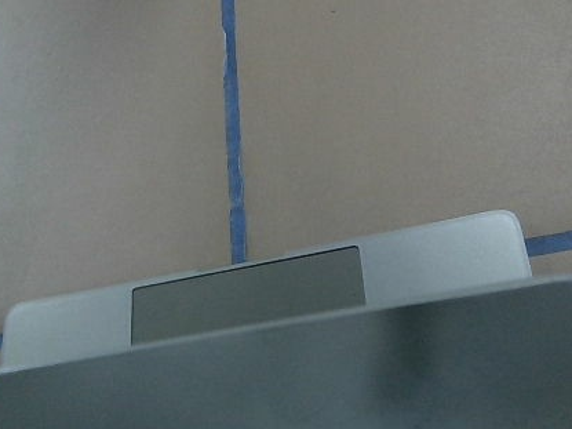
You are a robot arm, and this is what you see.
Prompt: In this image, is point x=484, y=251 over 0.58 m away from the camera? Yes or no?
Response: no

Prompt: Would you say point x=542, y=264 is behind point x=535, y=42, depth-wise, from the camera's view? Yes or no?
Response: no

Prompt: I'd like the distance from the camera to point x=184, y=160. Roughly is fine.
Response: 0.42 m

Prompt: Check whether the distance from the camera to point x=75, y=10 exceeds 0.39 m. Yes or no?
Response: yes

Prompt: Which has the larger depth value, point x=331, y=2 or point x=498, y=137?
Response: point x=331, y=2

